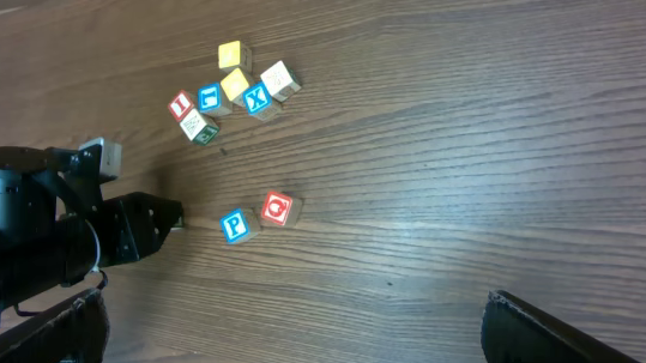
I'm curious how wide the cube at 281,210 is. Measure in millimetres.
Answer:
Approximately 38 mm.
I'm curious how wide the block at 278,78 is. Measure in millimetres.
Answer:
Approximately 34 mm.
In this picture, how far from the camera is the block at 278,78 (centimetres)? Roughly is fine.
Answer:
Roughly 43 cm.
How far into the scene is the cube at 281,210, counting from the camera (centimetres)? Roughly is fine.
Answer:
Roughly 41 cm.
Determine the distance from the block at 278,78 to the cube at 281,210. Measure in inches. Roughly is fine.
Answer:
About 6 in, straight-line.
